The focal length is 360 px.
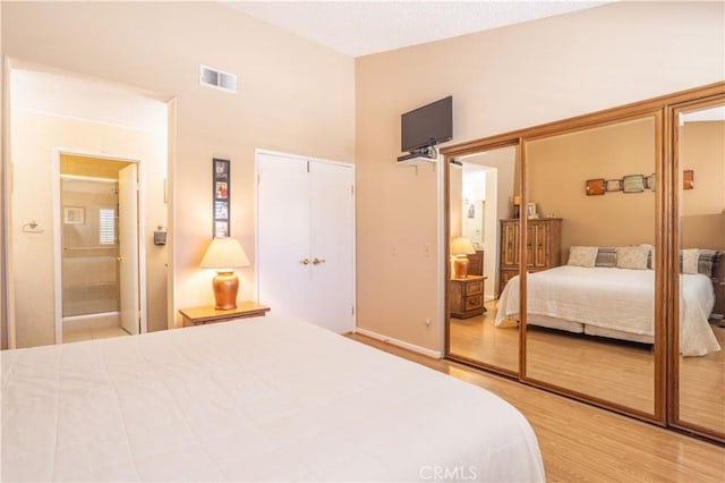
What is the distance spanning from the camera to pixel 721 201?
2.20 meters

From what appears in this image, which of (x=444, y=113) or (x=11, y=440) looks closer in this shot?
(x=11, y=440)

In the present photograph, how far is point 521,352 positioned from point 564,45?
8.30ft

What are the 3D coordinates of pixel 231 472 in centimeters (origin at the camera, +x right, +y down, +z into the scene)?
(-31, 55, 85)

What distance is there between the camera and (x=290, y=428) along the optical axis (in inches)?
41.1

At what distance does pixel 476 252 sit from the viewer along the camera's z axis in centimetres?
363

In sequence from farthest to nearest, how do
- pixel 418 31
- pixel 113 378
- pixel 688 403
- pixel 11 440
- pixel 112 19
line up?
pixel 418 31, pixel 112 19, pixel 688 403, pixel 113 378, pixel 11 440

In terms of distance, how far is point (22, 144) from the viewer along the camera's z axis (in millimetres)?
3812

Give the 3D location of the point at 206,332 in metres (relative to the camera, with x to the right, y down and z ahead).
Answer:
(-0.92, 0.54, 2.11)

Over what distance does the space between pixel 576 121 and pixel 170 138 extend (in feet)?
11.4

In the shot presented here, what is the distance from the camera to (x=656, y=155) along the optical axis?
7.96 ft

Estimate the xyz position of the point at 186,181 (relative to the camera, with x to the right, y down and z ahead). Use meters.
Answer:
(-1.65, -0.56, 3.34)

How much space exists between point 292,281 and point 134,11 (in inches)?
113

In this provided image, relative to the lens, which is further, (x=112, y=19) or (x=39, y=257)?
(x=39, y=257)

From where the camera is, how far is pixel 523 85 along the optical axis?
3047mm

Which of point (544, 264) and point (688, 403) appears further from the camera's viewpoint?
point (544, 264)

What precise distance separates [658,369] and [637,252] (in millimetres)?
799

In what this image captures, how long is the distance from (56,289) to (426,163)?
4305 mm

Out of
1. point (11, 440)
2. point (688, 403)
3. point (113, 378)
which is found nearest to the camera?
point (11, 440)

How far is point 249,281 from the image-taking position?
375 cm

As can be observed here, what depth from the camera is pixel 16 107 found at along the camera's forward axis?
12.3ft

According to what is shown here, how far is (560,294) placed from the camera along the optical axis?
3.05m

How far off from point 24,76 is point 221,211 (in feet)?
6.26
